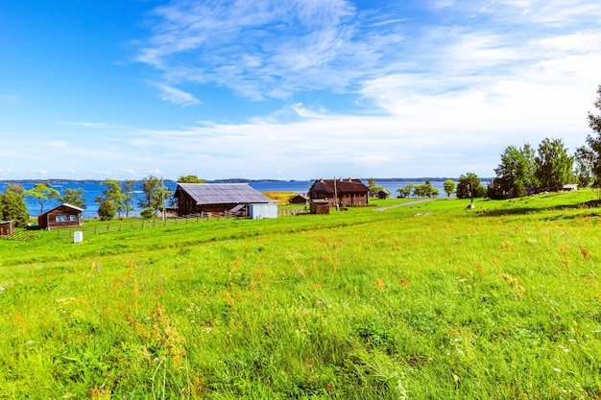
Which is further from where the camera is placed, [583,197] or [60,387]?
[583,197]

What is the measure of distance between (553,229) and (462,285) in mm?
10383

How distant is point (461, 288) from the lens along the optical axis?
22.2 feet

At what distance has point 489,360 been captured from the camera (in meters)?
3.95

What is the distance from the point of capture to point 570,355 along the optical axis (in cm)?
390

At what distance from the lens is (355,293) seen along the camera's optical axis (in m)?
7.00

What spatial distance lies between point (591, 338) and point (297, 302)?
4.50m

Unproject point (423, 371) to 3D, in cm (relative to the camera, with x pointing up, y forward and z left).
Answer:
(-206, 381, -148)

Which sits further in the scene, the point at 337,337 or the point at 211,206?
the point at 211,206

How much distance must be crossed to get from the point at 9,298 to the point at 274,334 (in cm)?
769

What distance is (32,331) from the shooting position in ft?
17.6

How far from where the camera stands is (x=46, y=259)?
79.2 feet

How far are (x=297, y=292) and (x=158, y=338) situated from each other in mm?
3438

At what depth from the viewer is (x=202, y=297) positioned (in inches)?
288

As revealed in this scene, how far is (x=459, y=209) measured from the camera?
178 feet

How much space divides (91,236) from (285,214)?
33.9 metres

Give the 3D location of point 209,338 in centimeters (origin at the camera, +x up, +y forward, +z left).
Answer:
(-217, 498, 142)

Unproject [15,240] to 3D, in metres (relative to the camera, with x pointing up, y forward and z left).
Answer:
(-5.34, 42.03, 37.67)

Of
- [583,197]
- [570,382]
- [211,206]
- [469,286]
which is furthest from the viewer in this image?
[211,206]

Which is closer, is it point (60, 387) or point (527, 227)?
point (60, 387)

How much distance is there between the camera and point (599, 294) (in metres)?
5.51

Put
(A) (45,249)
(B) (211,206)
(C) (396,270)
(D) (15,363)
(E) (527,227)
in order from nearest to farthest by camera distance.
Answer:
(D) (15,363) → (C) (396,270) → (E) (527,227) → (A) (45,249) → (B) (211,206)

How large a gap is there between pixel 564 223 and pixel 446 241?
32.4 feet
